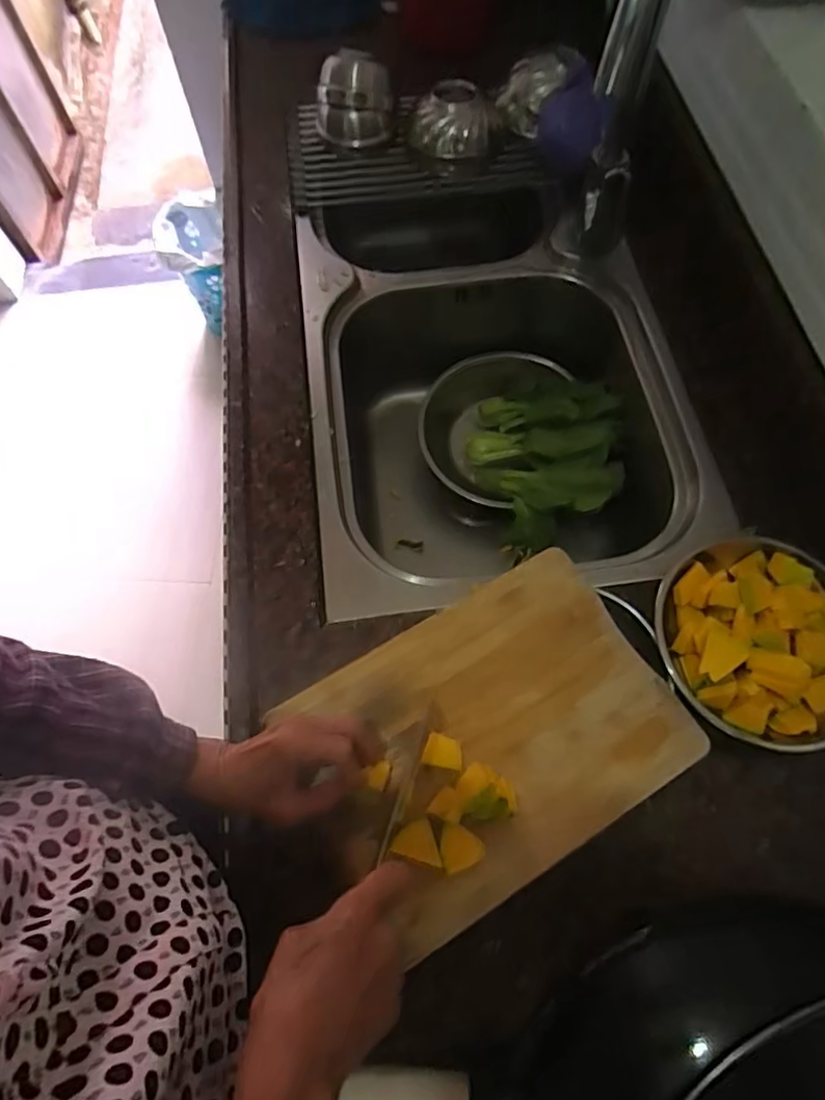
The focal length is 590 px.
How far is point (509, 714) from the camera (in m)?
0.49
